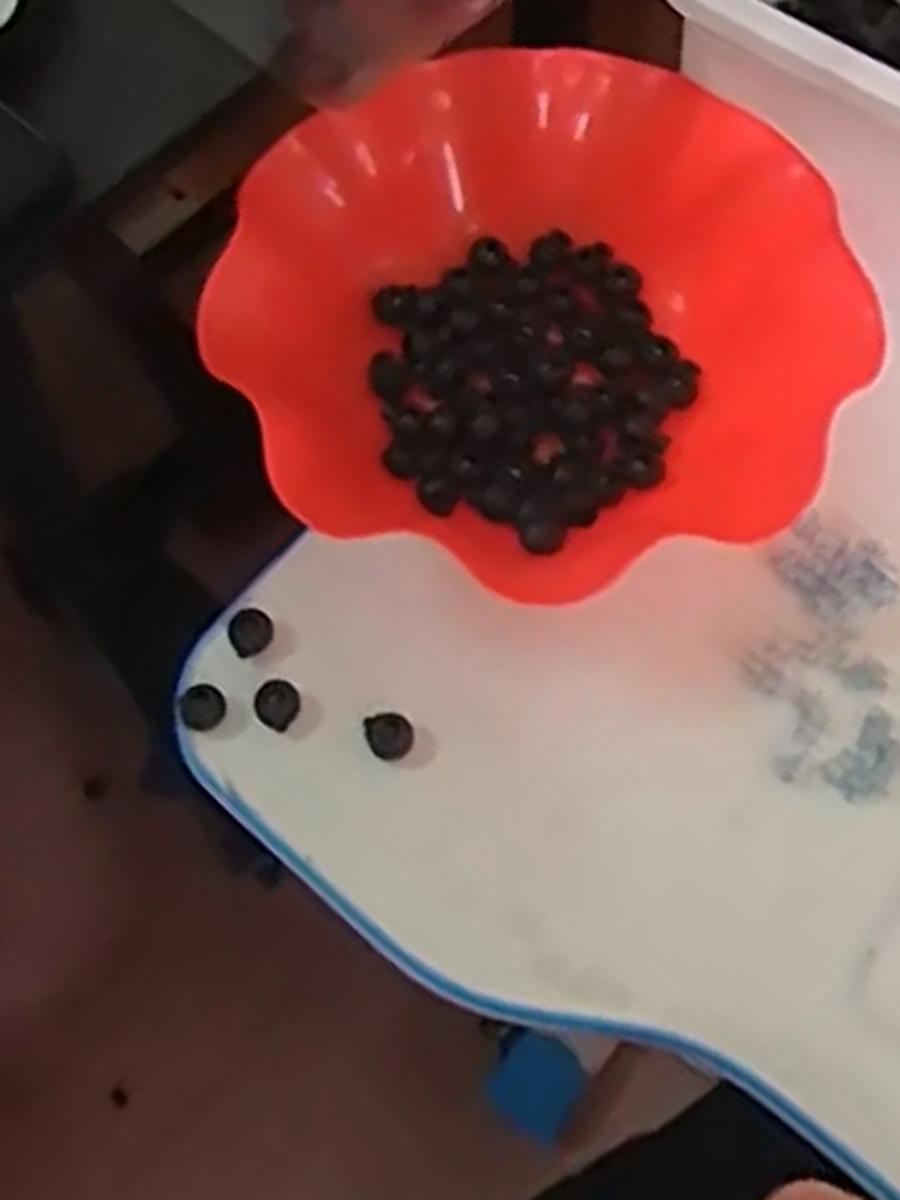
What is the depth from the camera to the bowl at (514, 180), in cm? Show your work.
Edges: (194, 326), (885, 326)
Physical span across the view ~ 25.8 cm
Span in pixels = 885 - 194 = 691 px
Focal length ~ 1360 px
Depth = focal length * physical span / span in pixels = 1360 * 25.8 / 691 = 50.8 cm
